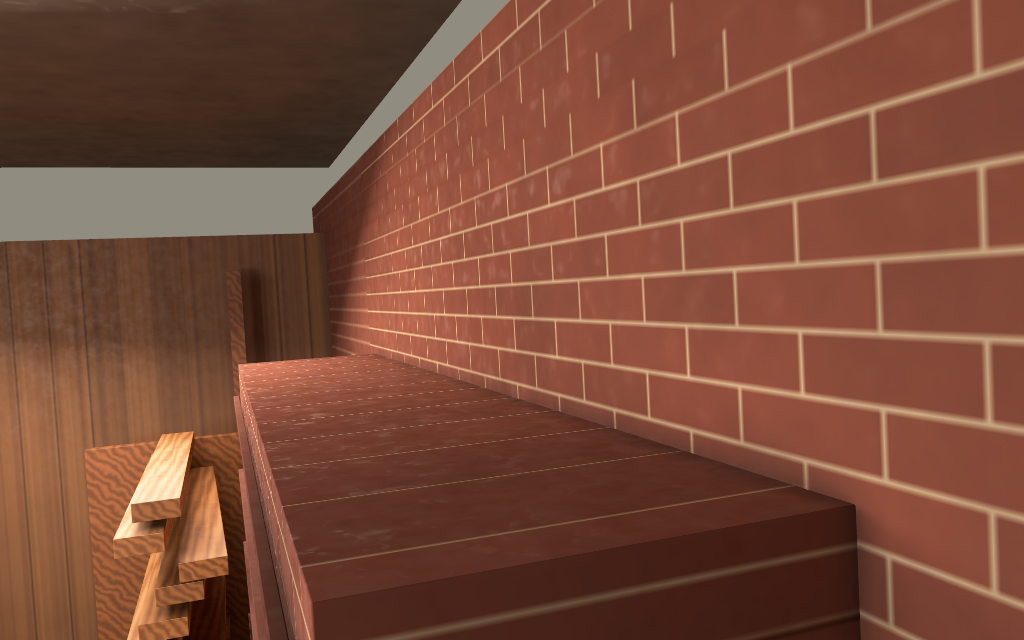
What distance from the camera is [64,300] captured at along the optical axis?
13.260ft

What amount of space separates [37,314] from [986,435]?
434.3cm

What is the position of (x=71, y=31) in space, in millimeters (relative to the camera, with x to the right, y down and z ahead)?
(-1286, -842, 2337)

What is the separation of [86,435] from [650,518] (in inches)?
159.48

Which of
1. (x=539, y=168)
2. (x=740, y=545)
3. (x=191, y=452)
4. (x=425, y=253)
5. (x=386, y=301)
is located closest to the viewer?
(x=740, y=545)

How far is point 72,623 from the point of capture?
13.386 ft

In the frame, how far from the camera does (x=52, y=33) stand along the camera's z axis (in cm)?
234.5

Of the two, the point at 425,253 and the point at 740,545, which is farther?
the point at 425,253

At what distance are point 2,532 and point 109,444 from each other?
2.069 ft

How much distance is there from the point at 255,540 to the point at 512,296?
2.381ft

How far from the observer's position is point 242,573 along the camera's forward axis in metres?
3.901

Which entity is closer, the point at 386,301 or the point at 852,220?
the point at 852,220

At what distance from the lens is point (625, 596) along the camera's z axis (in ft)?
2.307

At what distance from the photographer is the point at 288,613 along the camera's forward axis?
0.905 metres

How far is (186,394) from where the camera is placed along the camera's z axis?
167.14 inches

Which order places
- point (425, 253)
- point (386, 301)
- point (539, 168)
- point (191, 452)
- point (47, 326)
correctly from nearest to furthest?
point (539, 168)
point (425, 253)
point (386, 301)
point (191, 452)
point (47, 326)

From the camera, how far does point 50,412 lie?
402.9 cm

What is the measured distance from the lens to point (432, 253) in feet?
7.458

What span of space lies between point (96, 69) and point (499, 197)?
180.9 centimetres

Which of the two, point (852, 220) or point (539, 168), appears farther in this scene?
point (539, 168)

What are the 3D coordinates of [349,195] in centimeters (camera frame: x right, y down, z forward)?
(-72.8, -55.8, 358.5)

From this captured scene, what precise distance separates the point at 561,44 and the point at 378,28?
4.170 feet

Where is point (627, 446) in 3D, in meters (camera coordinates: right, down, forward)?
(0.163, 0.178, 1.129)
